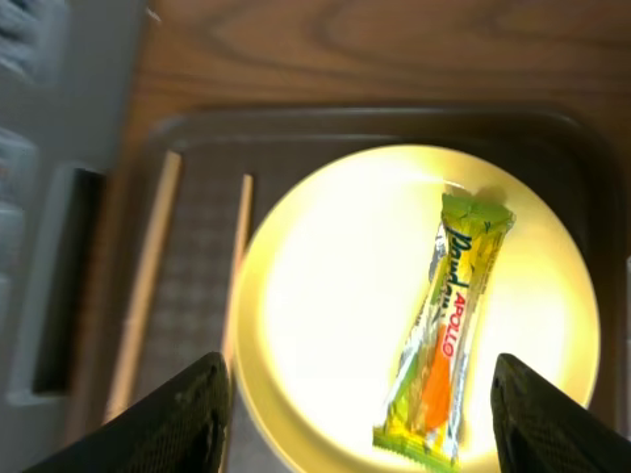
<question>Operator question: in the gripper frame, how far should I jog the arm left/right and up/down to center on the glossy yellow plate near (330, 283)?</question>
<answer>The gripper should go 1.5cm left and 5.5cm down.</answer>
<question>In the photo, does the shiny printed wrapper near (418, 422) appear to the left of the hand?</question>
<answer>nope</answer>
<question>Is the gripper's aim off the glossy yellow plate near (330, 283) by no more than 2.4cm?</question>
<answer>nope</answer>
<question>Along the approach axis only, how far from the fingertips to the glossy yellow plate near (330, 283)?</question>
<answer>13.9cm from the fingertips.</answer>
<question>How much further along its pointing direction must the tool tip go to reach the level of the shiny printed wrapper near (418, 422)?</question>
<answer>Approx. 8.2cm.</answer>
